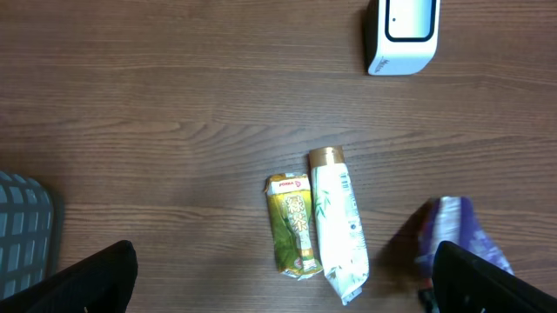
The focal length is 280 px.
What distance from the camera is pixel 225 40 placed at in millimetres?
445

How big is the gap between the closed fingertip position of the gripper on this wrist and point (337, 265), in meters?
0.309

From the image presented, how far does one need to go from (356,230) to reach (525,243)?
28.7 centimetres

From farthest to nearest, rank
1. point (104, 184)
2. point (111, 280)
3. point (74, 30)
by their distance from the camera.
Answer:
point (74, 30), point (104, 184), point (111, 280)

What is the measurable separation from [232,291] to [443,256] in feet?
1.193

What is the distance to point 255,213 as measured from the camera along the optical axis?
408mm

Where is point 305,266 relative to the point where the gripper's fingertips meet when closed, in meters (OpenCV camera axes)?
(0.033, 0.101, 0.254)

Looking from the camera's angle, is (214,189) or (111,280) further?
(214,189)

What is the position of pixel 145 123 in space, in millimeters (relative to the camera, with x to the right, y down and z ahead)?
(-198, -51, 416)

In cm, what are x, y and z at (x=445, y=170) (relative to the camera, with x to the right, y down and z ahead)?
(25.8, 2.1, 43.9)

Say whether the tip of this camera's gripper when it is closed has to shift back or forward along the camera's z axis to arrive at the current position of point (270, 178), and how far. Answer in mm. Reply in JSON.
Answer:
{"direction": "forward", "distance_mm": 286}

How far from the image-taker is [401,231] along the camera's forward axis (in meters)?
0.420

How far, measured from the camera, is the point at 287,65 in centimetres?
44.6

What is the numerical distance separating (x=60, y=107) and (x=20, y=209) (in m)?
0.171

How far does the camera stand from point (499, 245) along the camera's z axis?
42.8 cm

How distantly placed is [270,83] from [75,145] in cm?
29.9

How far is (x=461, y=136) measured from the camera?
45.0cm

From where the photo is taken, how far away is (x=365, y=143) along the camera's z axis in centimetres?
43.7

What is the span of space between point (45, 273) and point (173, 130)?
0.243m

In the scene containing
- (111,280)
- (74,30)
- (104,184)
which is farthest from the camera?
(74,30)

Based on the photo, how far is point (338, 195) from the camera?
37.4 centimetres

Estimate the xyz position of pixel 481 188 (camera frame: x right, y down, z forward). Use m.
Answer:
(0.317, 0.049, 0.440)

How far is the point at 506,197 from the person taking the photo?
440 millimetres

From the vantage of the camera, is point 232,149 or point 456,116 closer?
point 232,149

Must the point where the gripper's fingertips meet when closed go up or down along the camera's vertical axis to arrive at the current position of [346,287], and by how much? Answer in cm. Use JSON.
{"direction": "down", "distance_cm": 12.9}

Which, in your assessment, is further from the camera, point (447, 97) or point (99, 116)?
point (447, 97)

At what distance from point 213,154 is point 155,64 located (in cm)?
16.7
